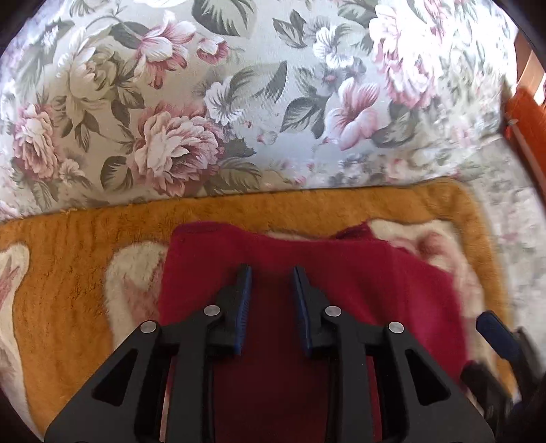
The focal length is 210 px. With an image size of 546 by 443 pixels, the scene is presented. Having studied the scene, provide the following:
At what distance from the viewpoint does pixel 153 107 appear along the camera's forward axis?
11.6 centimetres

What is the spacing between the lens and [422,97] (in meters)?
0.15

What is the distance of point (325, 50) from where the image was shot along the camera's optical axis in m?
0.12

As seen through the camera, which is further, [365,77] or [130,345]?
[365,77]

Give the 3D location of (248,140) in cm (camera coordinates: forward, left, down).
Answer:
(15.4, 1.7, -6.5)

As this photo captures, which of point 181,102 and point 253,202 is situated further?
point 253,202

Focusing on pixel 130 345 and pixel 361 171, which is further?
pixel 361 171

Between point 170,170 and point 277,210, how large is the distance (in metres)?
0.10

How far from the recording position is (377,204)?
8.21 inches

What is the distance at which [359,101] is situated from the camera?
0.15 metres

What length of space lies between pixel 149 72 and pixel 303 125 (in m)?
0.12

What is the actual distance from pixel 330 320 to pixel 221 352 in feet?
0.14

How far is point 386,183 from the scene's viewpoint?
22.0cm

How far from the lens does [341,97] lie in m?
0.14

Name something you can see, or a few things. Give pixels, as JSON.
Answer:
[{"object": "dark red fleece garment", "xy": [392, 283]}, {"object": "plush blanket", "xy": [85, 273]}]

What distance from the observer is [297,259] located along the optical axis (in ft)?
0.42

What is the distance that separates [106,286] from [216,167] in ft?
0.43

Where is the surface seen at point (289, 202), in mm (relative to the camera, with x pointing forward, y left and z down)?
(195, -18, -20)
